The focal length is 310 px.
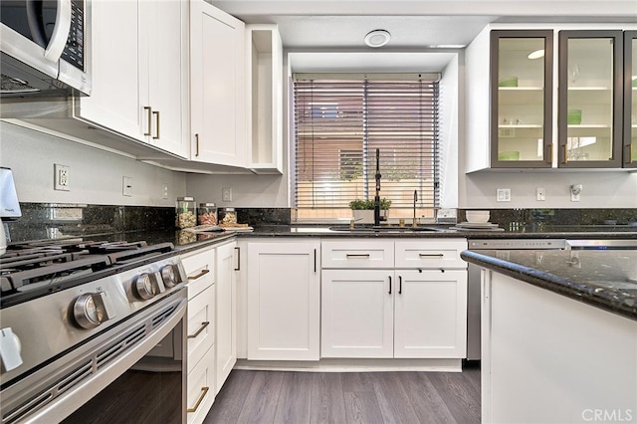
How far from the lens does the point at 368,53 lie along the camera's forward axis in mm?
2545

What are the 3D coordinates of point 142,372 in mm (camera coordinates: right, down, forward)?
(-483, 442, 850)

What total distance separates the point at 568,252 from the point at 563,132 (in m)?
1.76

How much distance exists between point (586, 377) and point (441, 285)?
54.7 inches

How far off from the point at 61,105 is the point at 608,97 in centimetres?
324

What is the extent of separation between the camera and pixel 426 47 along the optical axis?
254cm

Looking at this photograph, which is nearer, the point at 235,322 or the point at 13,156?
the point at 13,156

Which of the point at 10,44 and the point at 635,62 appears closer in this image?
the point at 10,44

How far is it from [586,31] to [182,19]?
2.70 m

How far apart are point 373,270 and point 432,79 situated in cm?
192

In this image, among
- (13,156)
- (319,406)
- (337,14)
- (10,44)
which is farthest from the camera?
(337,14)

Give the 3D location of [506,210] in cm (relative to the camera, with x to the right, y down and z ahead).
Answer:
(155, -1, 255)

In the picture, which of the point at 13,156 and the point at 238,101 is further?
the point at 238,101

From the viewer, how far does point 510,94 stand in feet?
7.45

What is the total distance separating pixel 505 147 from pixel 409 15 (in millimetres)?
1156

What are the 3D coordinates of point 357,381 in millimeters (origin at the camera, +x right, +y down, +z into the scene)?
(240, 1037, 1891)

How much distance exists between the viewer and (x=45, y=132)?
1.20 m

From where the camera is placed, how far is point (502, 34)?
2.20 meters

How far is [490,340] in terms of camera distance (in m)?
0.97

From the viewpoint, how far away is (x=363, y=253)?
1.97 metres

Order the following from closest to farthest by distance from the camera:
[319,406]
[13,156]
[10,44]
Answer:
[10,44] < [13,156] < [319,406]

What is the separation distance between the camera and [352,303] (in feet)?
6.46

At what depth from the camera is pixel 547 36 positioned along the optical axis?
2.20m
